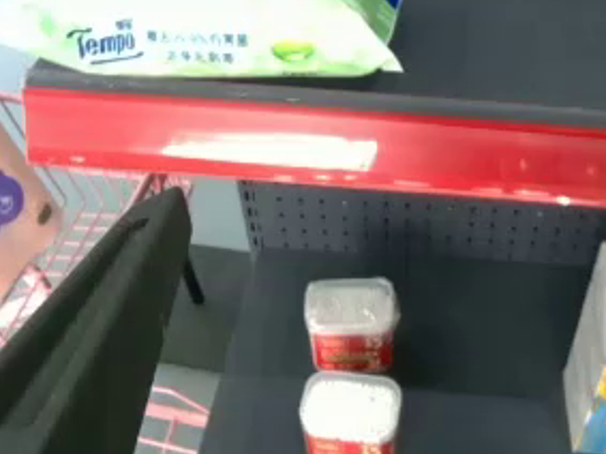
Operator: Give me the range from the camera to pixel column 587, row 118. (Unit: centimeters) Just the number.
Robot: 33.9
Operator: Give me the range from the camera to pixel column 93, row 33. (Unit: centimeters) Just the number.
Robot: 36.8
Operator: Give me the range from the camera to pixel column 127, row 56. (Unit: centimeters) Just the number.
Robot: 36.6
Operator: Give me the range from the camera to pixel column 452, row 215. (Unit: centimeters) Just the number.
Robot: 79.7
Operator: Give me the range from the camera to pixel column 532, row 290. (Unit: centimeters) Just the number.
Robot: 79.3
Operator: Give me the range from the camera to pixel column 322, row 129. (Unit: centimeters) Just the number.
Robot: 35.8
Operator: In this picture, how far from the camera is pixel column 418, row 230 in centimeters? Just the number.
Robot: 82.2
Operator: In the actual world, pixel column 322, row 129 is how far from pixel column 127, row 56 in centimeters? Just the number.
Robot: 10.1
